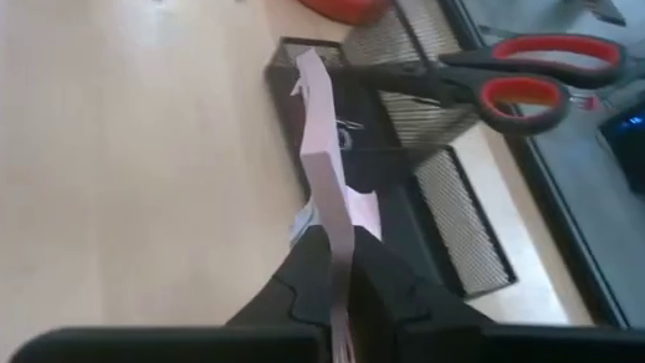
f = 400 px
From the viewpoint, the spot at pixel (275, 13) is farther than the spot at pixel (449, 260) by approximately 5.1 cm.
The camera sees the spot at pixel (236, 119) at a depth of 28.5 cm.
In camera coordinates, the spot at pixel (182, 66) has a depth of 28.3 cm.
In this photo, of the spot at pixel (367, 72) and the spot at pixel (533, 213), the more distant one is the spot at pixel (533, 213).
The distance from the spot at pixel (236, 119) to the spot at pixel (182, 66) is 5.5 cm.
Relative to the camera, the spot at pixel (500, 172) sits at a depth of 40.0 cm.
